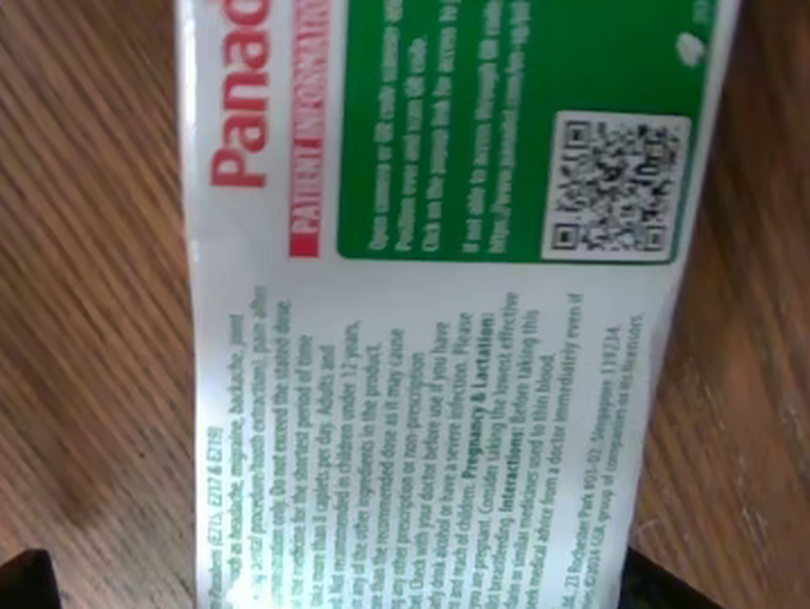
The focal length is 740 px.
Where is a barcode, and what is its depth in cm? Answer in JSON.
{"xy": [618, 152], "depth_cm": 6.4}
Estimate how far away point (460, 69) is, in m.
0.060
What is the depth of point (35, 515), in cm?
10.5
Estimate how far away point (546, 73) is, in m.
0.061
